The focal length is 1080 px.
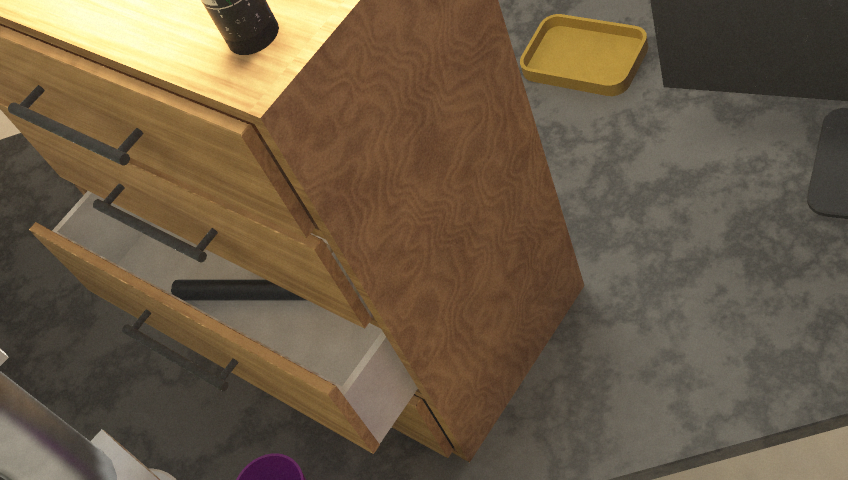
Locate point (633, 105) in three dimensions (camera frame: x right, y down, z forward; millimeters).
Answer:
(293, -188, 1508)

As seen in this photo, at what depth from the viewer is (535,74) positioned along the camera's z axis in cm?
157.0

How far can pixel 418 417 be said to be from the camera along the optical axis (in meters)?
1.186

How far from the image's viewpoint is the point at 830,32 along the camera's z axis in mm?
1181

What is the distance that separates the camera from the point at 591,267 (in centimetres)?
137.6

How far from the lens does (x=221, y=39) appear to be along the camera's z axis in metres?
0.847

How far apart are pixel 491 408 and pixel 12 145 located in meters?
1.035

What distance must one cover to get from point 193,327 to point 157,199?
5.73 inches

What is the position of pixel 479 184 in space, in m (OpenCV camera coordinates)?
(0.055, -0.055, 1.067)

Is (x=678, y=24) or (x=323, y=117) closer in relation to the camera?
(x=323, y=117)

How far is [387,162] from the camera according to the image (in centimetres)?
92.8

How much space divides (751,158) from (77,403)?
965 mm

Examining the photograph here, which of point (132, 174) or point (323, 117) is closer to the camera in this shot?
point (323, 117)

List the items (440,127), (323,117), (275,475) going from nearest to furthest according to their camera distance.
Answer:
1. (323,117)
2. (440,127)
3. (275,475)

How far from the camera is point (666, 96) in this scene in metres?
1.501

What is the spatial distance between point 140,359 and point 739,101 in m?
0.894

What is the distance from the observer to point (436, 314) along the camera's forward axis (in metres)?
1.086

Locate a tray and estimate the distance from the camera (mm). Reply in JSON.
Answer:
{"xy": [584, 54], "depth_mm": 1585}
